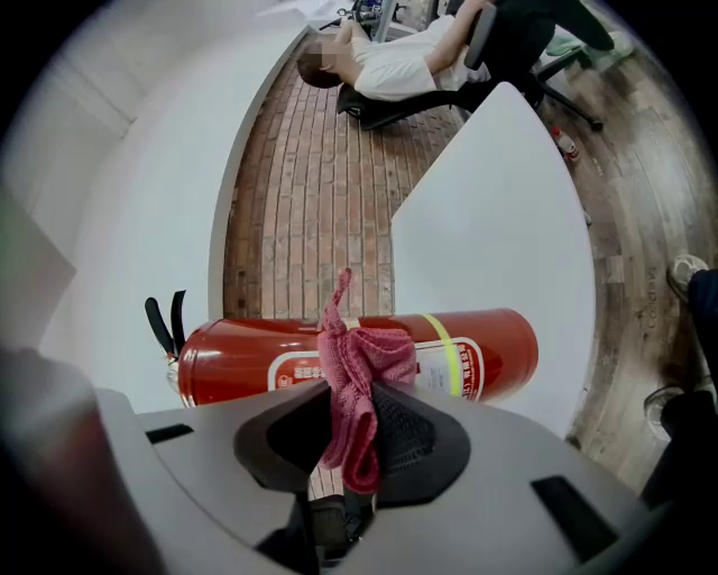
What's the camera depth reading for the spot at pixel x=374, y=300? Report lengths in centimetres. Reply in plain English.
67.0cm.
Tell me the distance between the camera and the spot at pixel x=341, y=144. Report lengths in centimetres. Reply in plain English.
About 65.8cm from the camera.
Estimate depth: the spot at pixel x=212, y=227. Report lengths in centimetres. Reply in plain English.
It's 46.7cm away.
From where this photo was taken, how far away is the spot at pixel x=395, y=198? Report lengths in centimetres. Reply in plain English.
I'd say 68.5cm.
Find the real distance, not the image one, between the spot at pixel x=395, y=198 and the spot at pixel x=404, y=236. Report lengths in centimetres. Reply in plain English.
It's about 25.9cm.
